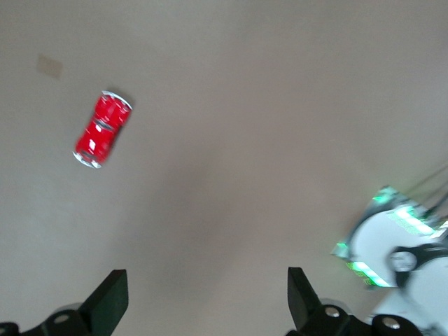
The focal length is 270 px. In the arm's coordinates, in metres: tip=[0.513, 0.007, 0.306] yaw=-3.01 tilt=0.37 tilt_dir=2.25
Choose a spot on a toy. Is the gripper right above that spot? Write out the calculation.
Toy: pixel (103, 129)
Spot straight below the gripper: (181, 137)
Gap right in the picture ≈ -0.111 m
Gap up in the picture ≈ 0.029 m
Picture right, in the arm's axes = (cos(yaw), sin(yaw)) = (cos(-3.01), sin(-3.01)) = (-0.991, -0.131)
Picture up, in the arm's axes = (-sin(yaw), cos(yaw)) = (0.131, -0.991)
Move = gap right × picture right + gap up × picture up = -0.111 × (-0.991, -0.131) + 0.029 × (0.131, -0.991) = (0.114, -0.014) m
Target = tip + move = (0.513, 0.007) + (0.114, -0.014) = (0.627, -0.007) m
Length of the move = √(0.114² + (-0.014)²) = 0.115 m
Lined up (within 0.02 m)? 0.115 ≥ 0.02, so no
